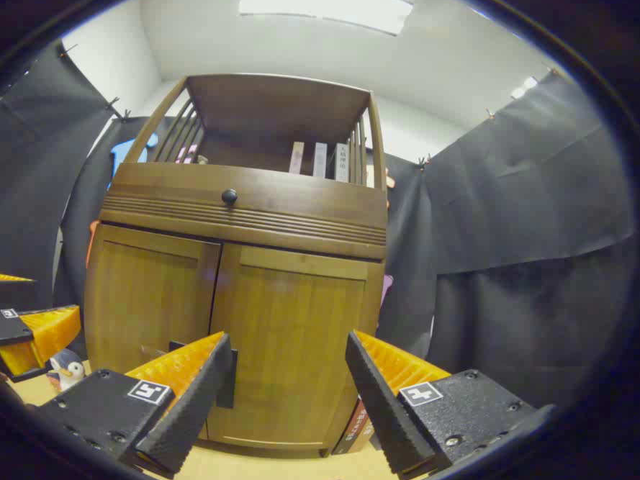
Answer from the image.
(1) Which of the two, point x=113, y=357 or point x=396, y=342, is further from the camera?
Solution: point x=396, y=342
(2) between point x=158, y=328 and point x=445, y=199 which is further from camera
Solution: point x=445, y=199
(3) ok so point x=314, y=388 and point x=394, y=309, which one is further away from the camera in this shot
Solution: point x=394, y=309
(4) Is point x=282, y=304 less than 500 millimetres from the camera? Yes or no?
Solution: yes
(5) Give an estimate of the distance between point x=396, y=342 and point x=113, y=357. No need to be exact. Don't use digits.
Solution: one thousand one hundred forty-three millimetres
